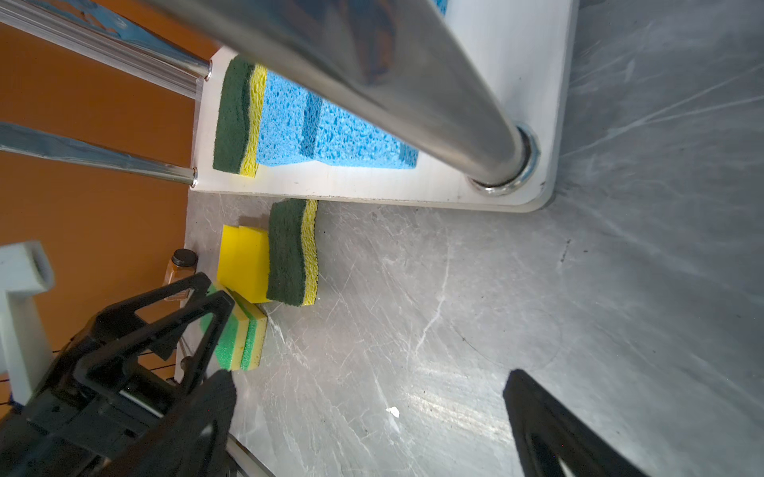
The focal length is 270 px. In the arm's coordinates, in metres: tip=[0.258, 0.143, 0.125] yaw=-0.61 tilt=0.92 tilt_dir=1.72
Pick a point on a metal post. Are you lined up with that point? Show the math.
Metal post: at (115, 161)
Spot straight below the gripper: (485, 331)
Error right in the picture: about -0.406 m
Error up in the picture: about 0.176 m
Picture right, in the arm's axes = (cos(yaw), sin(yaw)) = (cos(-0.61), sin(-0.61)) = (0.820, -0.573)
Picture up, in the arm's axes = (-sin(yaw), cos(yaw)) = (0.573, 0.820)
Move = error right * picture right + error up * picture up = -0.406 * (0.820, -0.573) + 0.176 * (0.573, 0.820) = (-0.232, 0.377) m
Target = tip + move = (0.258, 0.143) + (-0.232, 0.377) = (0.026, 0.520) m
Distance to move = sqrt((-0.232)^2 + 0.377^2) = 0.443 m
Lined up (within 0.02 m)? 0.443 >= 0.02, so no
